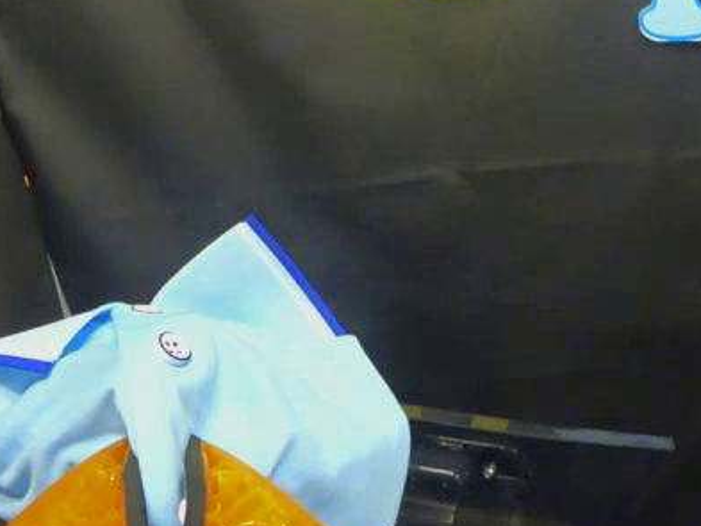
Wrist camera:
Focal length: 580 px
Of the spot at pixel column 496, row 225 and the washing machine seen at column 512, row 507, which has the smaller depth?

The washing machine seen at column 512, row 507

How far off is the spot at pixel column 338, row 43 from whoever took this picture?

About 71.6 cm

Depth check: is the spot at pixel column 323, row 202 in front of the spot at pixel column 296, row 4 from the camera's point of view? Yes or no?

No

